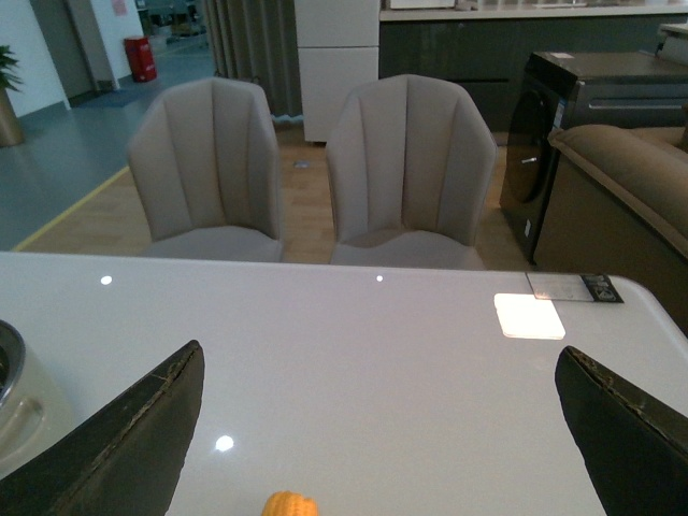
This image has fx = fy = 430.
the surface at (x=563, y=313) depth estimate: 65.8 cm
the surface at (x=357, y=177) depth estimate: 115.8 cm
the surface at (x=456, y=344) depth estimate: 60.6 cm
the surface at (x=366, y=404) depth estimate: 52.1 cm
